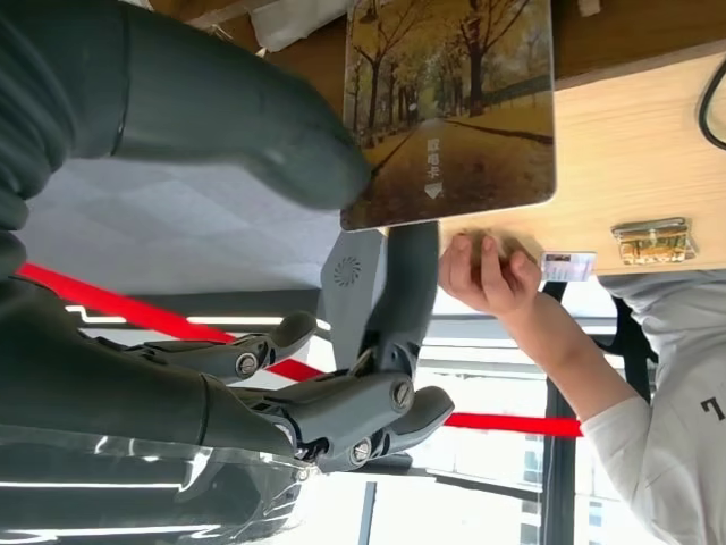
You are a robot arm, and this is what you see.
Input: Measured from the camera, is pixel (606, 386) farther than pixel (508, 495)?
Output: No
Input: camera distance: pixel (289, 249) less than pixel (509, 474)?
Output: Yes
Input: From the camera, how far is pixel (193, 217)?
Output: 2.52 meters.
